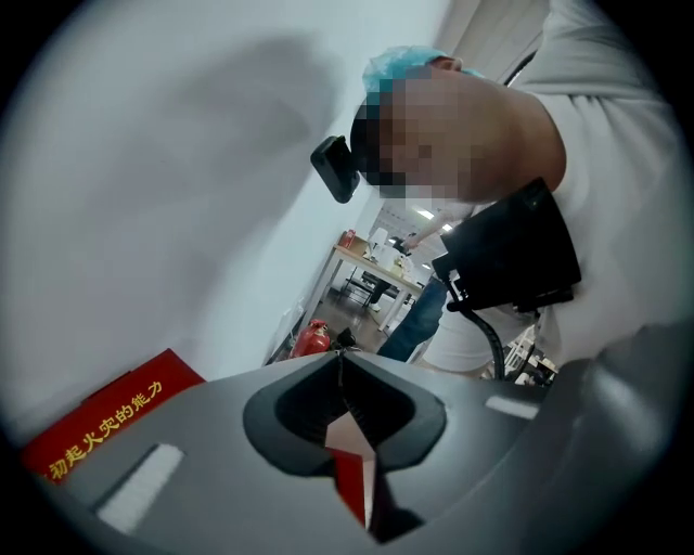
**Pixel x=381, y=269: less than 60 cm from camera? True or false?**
false

